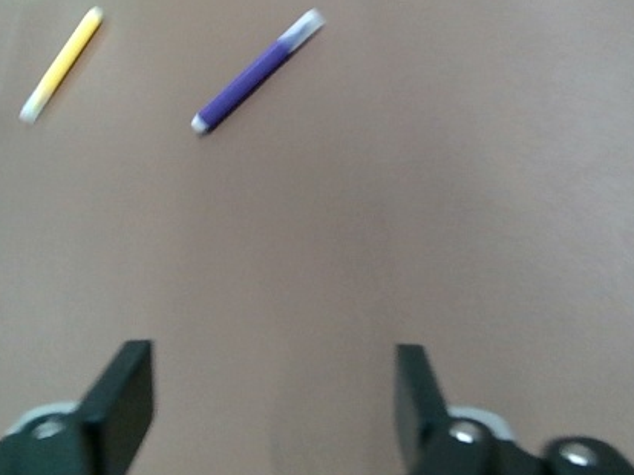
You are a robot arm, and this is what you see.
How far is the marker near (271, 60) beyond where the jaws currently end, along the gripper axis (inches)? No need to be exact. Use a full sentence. The along-axis distance from the fingertips to the marker near (271, 60) works out to 13 in.
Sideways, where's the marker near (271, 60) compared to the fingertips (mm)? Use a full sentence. Relative to the jaws, the side-to-side position of the marker near (271, 60) is 22 mm left.
